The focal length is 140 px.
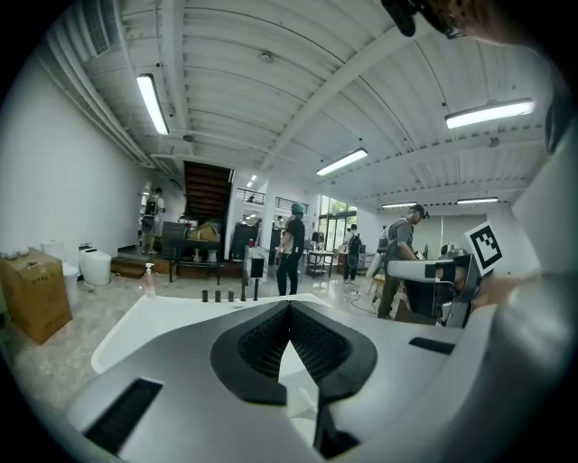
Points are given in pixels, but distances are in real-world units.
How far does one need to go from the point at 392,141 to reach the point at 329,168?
4.257 feet

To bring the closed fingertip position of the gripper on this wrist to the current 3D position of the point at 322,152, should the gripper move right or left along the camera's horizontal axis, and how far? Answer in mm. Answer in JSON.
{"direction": "right", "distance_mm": 732}

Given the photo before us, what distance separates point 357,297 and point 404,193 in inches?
143.36

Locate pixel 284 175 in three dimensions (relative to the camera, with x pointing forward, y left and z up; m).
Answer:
(3.743, 0.105, 1.659)

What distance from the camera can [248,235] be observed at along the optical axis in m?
3.534

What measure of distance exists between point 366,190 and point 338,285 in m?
3.180

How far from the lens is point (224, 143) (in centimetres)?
251.1

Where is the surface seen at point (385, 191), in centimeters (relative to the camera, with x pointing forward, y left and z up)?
(386.9, -320.9, 140.9)

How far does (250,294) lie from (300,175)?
11.185ft

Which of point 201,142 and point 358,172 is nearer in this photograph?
point 201,142

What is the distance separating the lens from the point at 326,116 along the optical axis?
162.4 cm

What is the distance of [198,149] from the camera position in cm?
268.4

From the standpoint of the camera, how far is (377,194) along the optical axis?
428.9 cm

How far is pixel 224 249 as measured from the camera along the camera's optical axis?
341.6cm

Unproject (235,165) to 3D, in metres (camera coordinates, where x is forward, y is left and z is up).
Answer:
(3.066, 1.293, 1.704)

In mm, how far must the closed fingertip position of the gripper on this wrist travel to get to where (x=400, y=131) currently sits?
2779

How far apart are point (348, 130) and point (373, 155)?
897 millimetres

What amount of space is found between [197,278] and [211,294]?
35.10 inches

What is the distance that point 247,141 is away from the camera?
2.467 metres

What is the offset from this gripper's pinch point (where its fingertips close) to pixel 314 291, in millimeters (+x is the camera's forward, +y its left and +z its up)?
(2798, -595, -1236)

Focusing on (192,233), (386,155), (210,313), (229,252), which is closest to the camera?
(210,313)

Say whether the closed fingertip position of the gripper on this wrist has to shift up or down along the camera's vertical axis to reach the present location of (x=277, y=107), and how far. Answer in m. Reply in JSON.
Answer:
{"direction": "up", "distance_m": 1.893}

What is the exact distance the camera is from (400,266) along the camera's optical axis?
16.7 centimetres

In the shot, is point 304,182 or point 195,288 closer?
point 195,288

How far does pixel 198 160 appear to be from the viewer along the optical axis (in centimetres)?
275.2

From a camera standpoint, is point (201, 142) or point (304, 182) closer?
point (201, 142)

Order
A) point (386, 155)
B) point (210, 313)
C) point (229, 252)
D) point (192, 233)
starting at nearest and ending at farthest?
1. point (210, 313)
2. point (386, 155)
3. point (192, 233)
4. point (229, 252)
